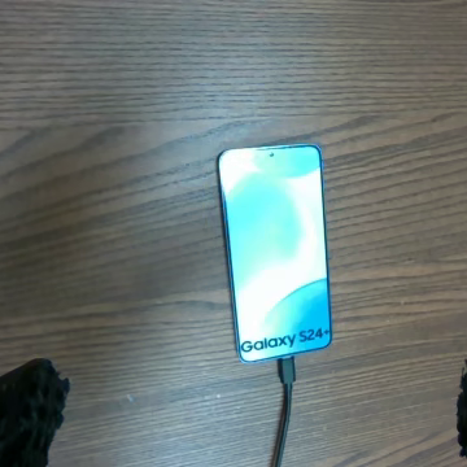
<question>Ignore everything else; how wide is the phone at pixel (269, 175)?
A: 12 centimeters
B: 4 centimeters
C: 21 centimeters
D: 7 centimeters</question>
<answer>D: 7 centimeters</answer>
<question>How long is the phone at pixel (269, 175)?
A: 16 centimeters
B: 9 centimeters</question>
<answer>A: 16 centimeters</answer>
